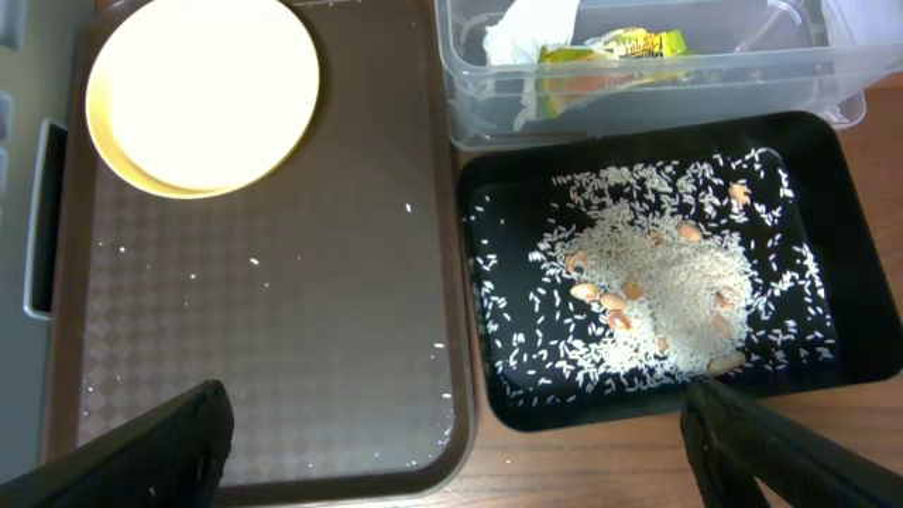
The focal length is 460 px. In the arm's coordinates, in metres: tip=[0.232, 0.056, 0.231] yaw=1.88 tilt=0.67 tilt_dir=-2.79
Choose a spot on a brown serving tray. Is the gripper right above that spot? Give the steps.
Brown serving tray: at (277, 288)
Where the gripper would land: (459, 381)
Error right in the picture ≈ -0.136 m
Error up in the picture ≈ 0.067 m
Picture right, in the arm's axes = (cos(yaw), sin(yaw)) = (cos(1.88), sin(1.88)) = (-0.304, 0.953)
Picture up, in the arm's axes = (-sin(yaw), cos(yaw)) = (-0.953, -0.304)
Move = error right × picture right + error up × picture up = -0.136 × (-0.304, 0.953) + 0.067 × (-0.953, -0.304) = (-0.023, -0.150) m
Goal = tip + move = (0.232, 0.056) + (-0.023, -0.150) = (0.209, -0.094) m
Length of the move = √((-0.023)² + (-0.150)²) = 0.152 m
Lined up (within 0.02 m)? 0.152 ≥ 0.02, so no
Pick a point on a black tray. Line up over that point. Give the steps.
Black tray: at (510, 177)
Where the gripper would land: (459, 381)
Error right in the picture ≈ 0.040 m
Error up in the picture ≈ 0.150 m
Picture right, in the arm's axes = (cos(yaw), sin(yaw)) = (cos(1.88), sin(1.88)) = (-0.304, 0.953)
Picture up, in the arm's axes = (-sin(yaw), cos(yaw)) = (-0.953, -0.304)
Move = error right × picture right + error up × picture up = 0.040 × (-0.304, 0.953) + 0.150 × (-0.953, -0.304) = (-0.155, -0.007) m
Goal = tip + move = (0.232, 0.056) + (-0.155, -0.007) = (0.077, 0.049) m
Length of the move = √((-0.155)² + (-0.007)²) = 0.155 m
Lined up to begin with (within 0.02 m)? 0.155 ≥ 0.02, so no
